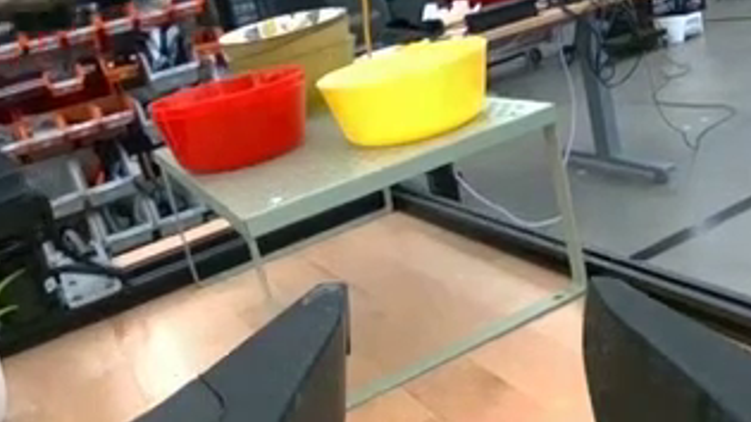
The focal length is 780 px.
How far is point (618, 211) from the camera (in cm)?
260.6
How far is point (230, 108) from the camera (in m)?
0.542
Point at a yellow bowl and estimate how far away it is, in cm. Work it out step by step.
Location: (406, 94)
Endpoints: (333, 111), (484, 76)
Span in the image = √((484 - 333)² + (111 - 76)²) = 155 px
Real span ≈ 10.1 cm
Depth = focal length · real span / span in the image = 780 · 10.1 / 155 = 50.8 cm
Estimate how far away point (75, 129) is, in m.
2.173
